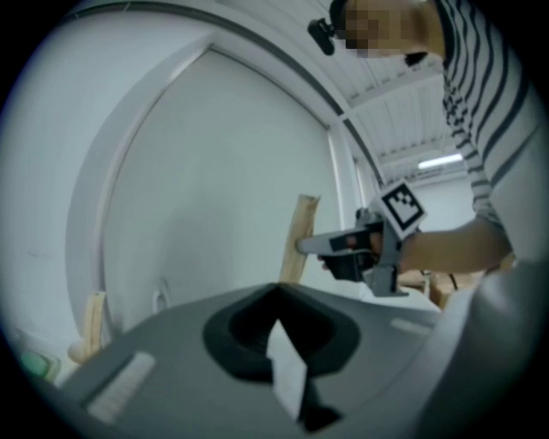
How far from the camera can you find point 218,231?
45.5 centimetres

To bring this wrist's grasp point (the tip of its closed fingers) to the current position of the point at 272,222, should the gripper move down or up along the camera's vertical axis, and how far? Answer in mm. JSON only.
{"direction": "up", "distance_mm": 40}

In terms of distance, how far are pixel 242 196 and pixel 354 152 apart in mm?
2316

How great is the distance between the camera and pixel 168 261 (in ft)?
1.09

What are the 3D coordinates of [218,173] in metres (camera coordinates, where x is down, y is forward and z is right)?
(-0.189, 0.487, -0.234)

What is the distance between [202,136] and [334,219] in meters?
1.11

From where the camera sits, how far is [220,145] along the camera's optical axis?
1.665 ft

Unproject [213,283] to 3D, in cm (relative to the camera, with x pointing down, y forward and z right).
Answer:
(22.8, 40.9, -22.2)

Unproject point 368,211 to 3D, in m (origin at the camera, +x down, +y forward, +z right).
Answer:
(-0.014, 0.182, 0.150)

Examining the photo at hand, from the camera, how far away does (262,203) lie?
60.7 cm

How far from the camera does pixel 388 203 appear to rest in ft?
0.43

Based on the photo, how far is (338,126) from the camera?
1345mm

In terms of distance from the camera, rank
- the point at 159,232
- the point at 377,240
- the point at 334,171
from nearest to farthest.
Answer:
the point at 377,240 → the point at 159,232 → the point at 334,171

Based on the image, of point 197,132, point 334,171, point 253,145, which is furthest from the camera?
point 334,171

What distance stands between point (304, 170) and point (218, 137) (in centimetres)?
60.9

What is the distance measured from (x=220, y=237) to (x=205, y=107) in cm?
63.8

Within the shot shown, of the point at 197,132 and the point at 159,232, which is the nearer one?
the point at 159,232

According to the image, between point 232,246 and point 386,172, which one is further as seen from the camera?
point 386,172

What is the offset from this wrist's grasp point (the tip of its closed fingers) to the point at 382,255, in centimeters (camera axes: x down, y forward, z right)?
(-0.8, 2.4, 12.7)

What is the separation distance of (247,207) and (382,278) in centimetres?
51.1

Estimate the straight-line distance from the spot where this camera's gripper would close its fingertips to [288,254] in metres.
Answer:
0.10

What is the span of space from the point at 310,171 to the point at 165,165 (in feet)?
3.00

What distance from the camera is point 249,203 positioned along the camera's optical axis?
1.842 ft

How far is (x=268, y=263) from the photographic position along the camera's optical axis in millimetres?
577

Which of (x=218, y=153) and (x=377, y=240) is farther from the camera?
(x=218, y=153)

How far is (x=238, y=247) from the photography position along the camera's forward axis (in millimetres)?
498

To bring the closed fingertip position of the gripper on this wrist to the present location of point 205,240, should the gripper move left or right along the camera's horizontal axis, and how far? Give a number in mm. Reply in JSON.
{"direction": "left", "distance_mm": 255}
